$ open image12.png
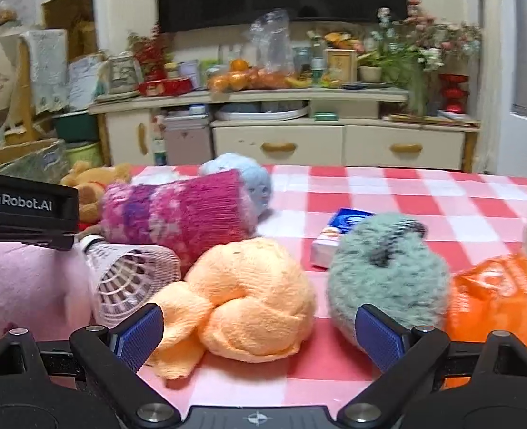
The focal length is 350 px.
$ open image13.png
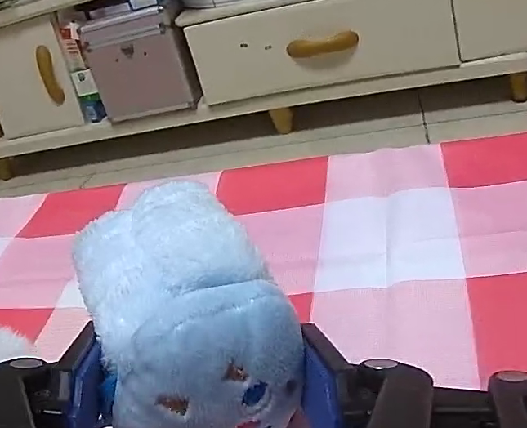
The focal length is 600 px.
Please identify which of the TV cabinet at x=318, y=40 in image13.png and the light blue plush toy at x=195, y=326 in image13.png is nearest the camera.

The light blue plush toy.

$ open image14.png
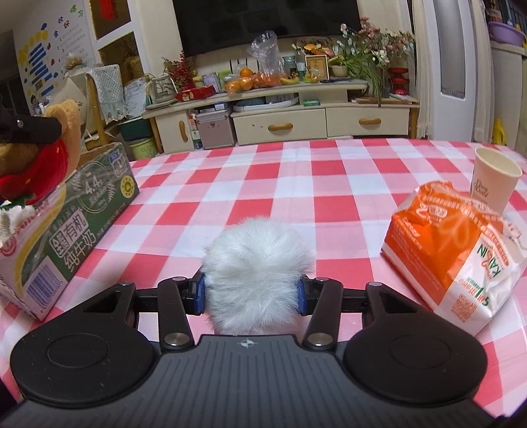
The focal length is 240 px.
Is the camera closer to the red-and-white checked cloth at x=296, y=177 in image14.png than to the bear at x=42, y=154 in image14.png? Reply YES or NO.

NO.

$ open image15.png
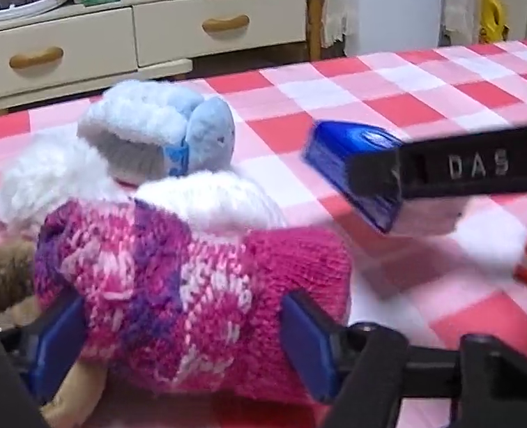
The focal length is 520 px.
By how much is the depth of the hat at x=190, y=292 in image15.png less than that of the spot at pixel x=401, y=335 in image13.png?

0.05 m.

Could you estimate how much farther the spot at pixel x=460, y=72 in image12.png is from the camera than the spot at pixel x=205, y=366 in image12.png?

1.17 m.

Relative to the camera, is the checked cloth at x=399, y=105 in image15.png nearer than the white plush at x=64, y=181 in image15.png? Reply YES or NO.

NO.

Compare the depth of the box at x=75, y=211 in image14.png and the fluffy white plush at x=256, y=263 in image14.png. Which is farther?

The box.

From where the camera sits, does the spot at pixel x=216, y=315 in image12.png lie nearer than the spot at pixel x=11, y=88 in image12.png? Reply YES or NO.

YES.

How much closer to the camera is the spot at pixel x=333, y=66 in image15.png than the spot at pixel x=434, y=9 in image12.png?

0.85 m.

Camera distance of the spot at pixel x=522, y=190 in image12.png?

0.47 m.

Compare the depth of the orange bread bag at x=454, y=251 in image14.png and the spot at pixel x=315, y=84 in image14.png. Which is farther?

The spot at pixel x=315, y=84 in image14.png.

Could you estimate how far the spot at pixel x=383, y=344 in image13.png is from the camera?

0.19 m.

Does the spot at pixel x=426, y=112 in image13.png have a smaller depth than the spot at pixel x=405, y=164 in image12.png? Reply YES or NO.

YES.

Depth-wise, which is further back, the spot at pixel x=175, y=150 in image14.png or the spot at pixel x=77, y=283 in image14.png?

The spot at pixel x=175, y=150 in image14.png.

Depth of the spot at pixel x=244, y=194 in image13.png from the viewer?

0.29 m.

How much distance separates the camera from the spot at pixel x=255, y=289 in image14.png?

0.11 m.

